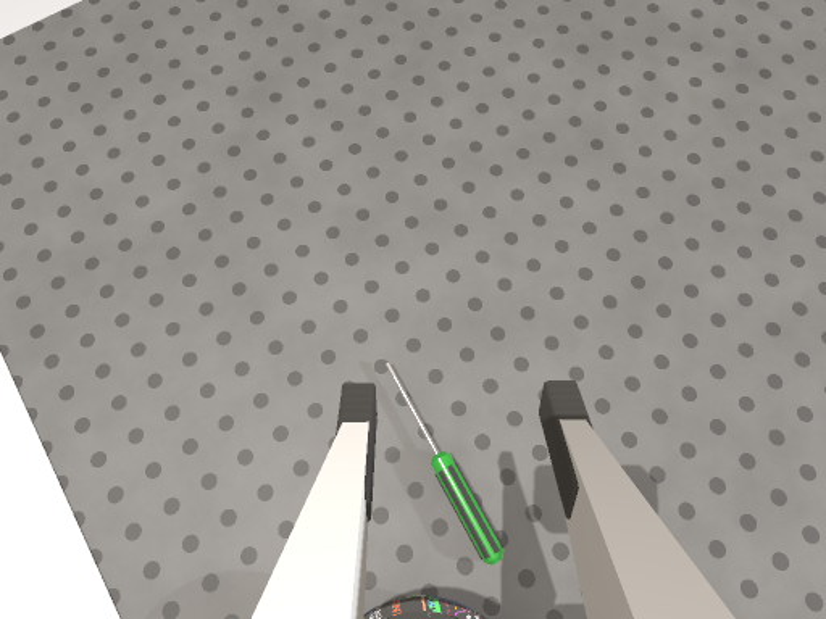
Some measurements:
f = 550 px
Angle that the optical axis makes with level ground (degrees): 71°
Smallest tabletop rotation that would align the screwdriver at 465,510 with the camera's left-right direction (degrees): 61°
